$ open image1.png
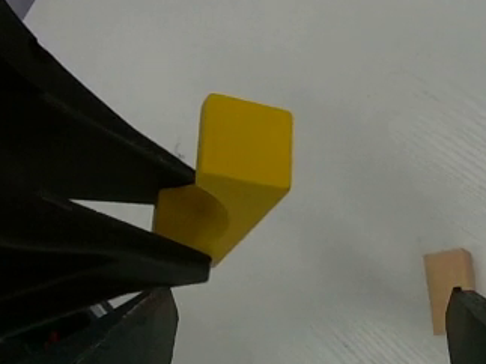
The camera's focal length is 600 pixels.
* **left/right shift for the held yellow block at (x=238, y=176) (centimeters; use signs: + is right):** -1.8
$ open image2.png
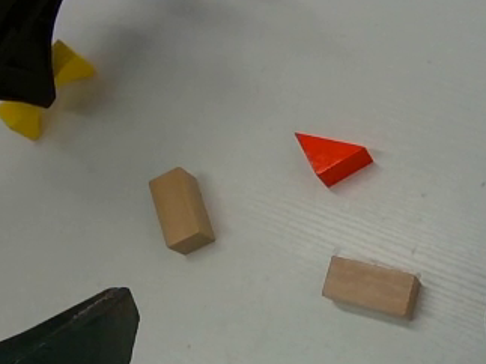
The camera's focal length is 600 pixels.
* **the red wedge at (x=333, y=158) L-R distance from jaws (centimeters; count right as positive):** +1.4
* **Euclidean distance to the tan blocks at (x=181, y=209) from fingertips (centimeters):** 24.8
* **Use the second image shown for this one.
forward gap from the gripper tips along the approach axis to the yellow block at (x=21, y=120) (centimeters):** 26.6
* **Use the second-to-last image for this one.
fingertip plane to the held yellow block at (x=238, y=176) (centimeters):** 2.6
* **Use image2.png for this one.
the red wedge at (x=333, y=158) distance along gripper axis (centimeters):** 18.1
